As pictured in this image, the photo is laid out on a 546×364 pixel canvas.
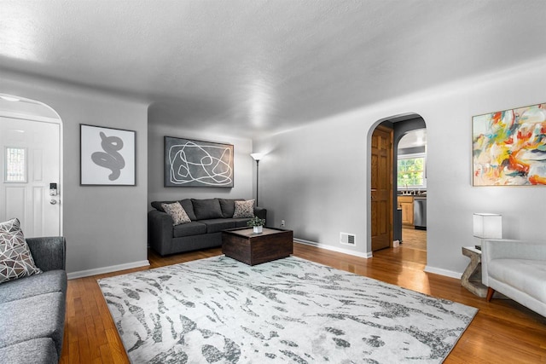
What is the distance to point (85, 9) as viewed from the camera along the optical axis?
6.07 feet

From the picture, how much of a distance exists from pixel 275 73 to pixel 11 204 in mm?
3721

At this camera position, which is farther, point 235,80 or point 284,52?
point 235,80

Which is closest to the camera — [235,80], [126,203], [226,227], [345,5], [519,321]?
[345,5]

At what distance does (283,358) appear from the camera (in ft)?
5.60

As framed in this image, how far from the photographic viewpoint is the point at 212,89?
334 centimetres

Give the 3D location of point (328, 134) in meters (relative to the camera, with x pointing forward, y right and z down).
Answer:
(4.86, 1.00, -0.87)

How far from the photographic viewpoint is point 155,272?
3.46 metres

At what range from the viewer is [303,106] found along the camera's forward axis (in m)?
4.05

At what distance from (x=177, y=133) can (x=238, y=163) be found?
5.26 feet

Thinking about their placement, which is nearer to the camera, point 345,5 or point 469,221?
point 345,5

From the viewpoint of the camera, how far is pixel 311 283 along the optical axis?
120 inches

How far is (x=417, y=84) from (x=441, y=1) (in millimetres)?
1552

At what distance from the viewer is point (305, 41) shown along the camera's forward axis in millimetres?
2248

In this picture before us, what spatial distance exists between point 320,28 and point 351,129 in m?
2.61

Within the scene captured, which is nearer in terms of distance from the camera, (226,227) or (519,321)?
(519,321)

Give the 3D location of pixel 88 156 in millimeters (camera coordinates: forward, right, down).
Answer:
(3434, -2365, -328)

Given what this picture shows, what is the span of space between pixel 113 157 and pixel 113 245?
118cm

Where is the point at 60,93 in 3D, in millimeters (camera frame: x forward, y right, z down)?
(3244, -2575, -1073)

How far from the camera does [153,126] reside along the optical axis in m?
5.21

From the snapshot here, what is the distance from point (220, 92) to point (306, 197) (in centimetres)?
268

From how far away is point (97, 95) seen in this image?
11.3ft

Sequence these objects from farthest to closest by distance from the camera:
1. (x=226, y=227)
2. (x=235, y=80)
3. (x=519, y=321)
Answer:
(x=226, y=227) > (x=235, y=80) > (x=519, y=321)
